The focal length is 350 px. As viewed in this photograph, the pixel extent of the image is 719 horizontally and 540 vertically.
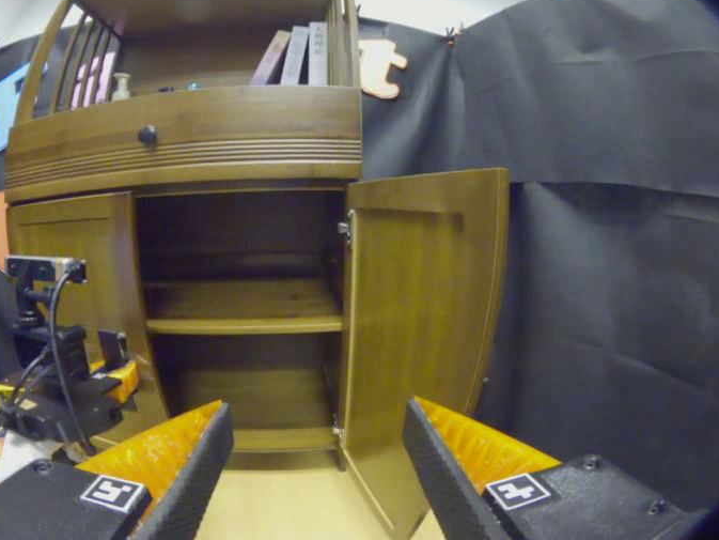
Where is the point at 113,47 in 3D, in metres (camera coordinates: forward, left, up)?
(0.507, 0.591, 0.660)

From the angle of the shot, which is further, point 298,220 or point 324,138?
point 298,220

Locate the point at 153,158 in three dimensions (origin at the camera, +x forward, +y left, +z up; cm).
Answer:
(34.3, 25.0, 16.0)

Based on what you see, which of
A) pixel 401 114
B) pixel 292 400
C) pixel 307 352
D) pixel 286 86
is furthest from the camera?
pixel 401 114

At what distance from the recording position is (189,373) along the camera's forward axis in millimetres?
715

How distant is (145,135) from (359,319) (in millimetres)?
381

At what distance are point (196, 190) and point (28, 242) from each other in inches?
11.18

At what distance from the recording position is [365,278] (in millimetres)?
400

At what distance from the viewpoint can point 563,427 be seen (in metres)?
0.731

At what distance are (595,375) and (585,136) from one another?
657 mm

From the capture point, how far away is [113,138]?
1.049 ft

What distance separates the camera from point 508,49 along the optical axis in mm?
791

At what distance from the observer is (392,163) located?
1.028m

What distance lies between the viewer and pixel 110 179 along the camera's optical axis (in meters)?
0.330

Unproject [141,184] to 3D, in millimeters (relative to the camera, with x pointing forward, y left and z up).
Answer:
(345, 266, 124)

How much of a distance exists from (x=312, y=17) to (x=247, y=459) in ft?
3.737

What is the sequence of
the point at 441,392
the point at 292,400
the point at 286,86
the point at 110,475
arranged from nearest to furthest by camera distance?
the point at 110,475
the point at 441,392
the point at 286,86
the point at 292,400

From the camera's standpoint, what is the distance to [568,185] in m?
0.732

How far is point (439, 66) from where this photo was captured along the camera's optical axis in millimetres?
1042

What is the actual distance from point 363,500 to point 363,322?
15.33 inches

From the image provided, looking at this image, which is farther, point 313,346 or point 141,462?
point 313,346

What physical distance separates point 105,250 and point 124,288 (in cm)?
6.3
